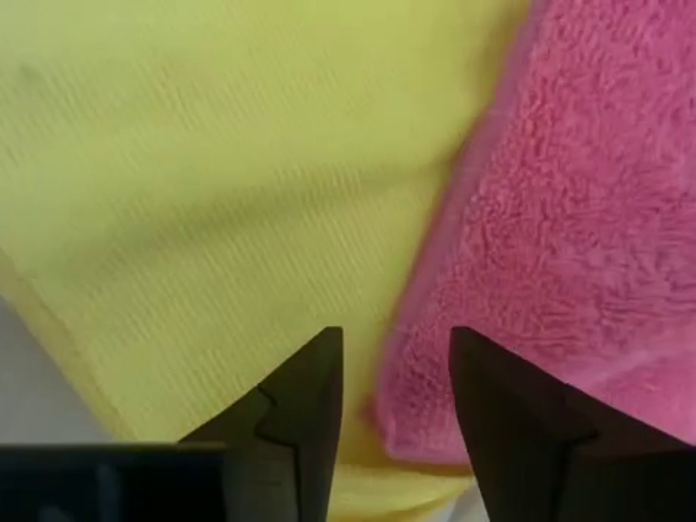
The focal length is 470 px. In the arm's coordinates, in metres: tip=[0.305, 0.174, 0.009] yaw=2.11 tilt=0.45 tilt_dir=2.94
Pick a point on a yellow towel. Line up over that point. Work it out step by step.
Yellow towel: pixel (183, 152)
Where the gripper would land: (379, 331)
Gap right in the picture ≈ -0.048 m
Gap up in the picture ≈ 0.044 m
Picture right, in the arm's axes = (cos(yaw), sin(yaw)) = (cos(2.11), sin(2.11)) = (-0.513, 0.858)
Picture up, in the arm's axes = (-sin(yaw), cos(yaw)) = (-0.858, -0.513)
Move = gap right × picture right + gap up × picture up = -0.048 × (-0.513, 0.858) + 0.044 × (-0.858, -0.513) = (-0.013, -0.064) m
Target = tip + move = (0.305, 0.174) + (-0.013, -0.064) = (0.292, 0.110) m
Distance to move = √((-0.013)² + (-0.064)²) = 0.065 m
Already lined up (within 0.02 m)? 0.065 ≥ 0.02, so no
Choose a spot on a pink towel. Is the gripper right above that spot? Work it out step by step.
Pink towel: pixel (625, 254)
Where the gripper would land: (379, 331)
Gap right in the picture ≈ 0.075 m
Gap up in the picture ≈ 0.020 m
Picture right, in the arm's axes = (cos(yaw), sin(yaw)) = (cos(2.11), sin(2.11)) = (-0.513, 0.858)
Picture up, in the arm's axes = (-sin(yaw), cos(yaw)) = (-0.858, -0.513)
Move = gap right × picture right + gap up × picture up = 0.075 × (-0.513, 0.858) + 0.020 × (-0.858, -0.513) = (-0.056, 0.054) m
Target = tip + move = (0.305, 0.174) + (-0.056, 0.054) = (0.249, 0.228) m
Distance to move = √((-0.056)² + 0.054²) = 0.078 m
Lined up (within 0.02 m)? 0.078 ≥ 0.02, so no
